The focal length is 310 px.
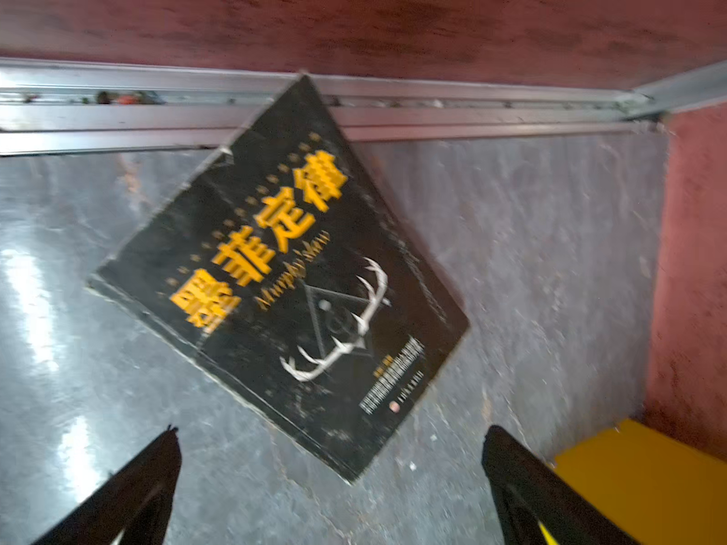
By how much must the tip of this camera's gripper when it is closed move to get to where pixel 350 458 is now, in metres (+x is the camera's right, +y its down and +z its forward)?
(-0.001, 0.075, 0.124)

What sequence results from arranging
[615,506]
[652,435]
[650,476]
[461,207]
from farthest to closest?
[652,435], [650,476], [615,506], [461,207]

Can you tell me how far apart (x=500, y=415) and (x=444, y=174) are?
0.231 metres

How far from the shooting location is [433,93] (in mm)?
289

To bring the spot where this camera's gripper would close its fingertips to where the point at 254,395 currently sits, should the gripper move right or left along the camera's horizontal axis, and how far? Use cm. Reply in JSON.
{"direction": "left", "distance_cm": 5.7}

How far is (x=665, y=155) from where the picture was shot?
40.7 cm

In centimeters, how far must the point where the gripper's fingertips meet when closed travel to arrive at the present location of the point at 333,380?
11.4

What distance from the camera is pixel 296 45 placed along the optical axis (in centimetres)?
18.6

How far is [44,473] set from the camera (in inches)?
5.72

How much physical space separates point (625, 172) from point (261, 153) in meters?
0.406

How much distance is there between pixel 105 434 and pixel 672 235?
0.630 metres

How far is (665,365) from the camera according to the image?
47.4 cm

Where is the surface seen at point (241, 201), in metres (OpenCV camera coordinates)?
(-0.067, -0.036, 0.159)

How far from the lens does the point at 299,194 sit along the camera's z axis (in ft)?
0.574

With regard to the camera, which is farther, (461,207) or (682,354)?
(682,354)

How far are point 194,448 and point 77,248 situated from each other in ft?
0.421

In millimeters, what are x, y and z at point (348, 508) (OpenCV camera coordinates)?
(-13, 178, 247)

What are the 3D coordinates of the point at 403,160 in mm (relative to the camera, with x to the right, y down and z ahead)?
(28, -77, 228)

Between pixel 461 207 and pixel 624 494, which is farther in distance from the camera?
pixel 624 494

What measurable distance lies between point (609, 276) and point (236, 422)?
420 mm

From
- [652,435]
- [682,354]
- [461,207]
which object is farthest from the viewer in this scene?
[682,354]

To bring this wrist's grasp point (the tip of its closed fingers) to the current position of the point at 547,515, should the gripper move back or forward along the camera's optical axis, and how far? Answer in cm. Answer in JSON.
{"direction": "back", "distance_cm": 2.3}

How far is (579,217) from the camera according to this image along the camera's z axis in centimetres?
34.1

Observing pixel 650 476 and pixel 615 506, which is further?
pixel 650 476

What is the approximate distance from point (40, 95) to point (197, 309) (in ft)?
0.500

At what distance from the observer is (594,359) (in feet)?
1.289

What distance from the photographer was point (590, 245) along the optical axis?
1.173 ft
